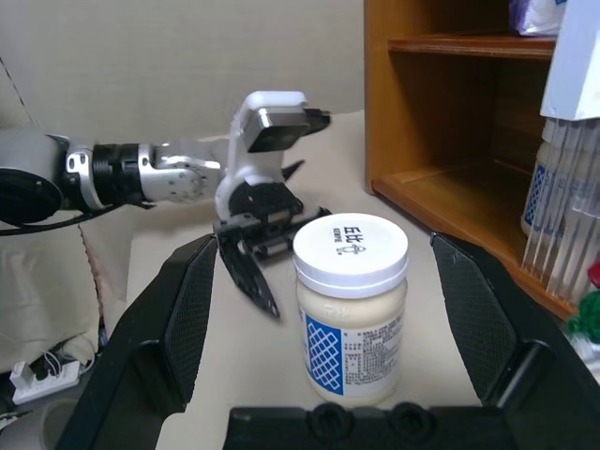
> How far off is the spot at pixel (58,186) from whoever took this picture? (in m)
Depth: 0.303 metres.
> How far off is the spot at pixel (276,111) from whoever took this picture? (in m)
Looks like 0.246 metres.
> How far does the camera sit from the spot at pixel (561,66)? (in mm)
Estimated at 183 millimetres.
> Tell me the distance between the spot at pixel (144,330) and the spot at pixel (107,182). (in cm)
About 29.2 centimetres.
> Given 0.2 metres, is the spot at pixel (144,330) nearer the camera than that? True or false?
True
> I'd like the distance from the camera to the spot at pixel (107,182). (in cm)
32.2 centimetres or so.
